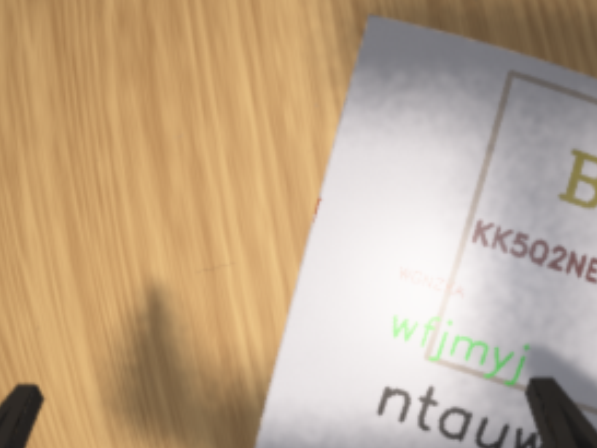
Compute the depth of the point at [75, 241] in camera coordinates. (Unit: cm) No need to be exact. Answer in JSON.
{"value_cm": 20}
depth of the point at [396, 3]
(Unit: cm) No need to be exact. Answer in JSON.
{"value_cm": 17}
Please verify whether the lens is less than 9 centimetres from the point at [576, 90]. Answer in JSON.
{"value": false}
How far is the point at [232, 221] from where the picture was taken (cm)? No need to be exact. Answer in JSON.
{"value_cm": 19}
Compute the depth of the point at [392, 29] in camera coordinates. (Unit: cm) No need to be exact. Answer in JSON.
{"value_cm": 13}
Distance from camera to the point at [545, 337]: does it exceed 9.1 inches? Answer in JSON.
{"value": false}
